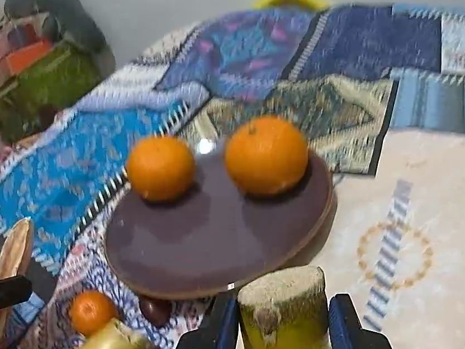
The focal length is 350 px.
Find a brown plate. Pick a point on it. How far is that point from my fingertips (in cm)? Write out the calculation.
Where the fingertips would meet: pixel (282, 316), depth ≈ 12.9 cm
Brown plate: pixel (207, 242), depth ≈ 26.6 cm
Ahead = object depth − fingertip depth = 26.6 − 12.9 = 13.7 cm
Right of the fingertips ≈ -5.7 cm
Down from the fingertips ≈ -2.0 cm
Total distance = √(ahead² + right² + down²) = √(13.7² + (-5.7)² + (-2.0)²) = 15.0 cm
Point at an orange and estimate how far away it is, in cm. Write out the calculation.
Pixel: (266, 156)
Edge pixels: (230, 174), (304, 137)
Size in the image = √((304 − 230)² + (174 − 137)²) = 83 px
Actual size ≈ 6.5 cm
Distance from the camera = focal length × actual size ÷ size in the image = 350 × 6.5 ÷ 83 = 27.4 cm
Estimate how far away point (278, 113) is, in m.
0.40
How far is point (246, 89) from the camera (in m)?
0.45
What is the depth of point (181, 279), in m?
0.23
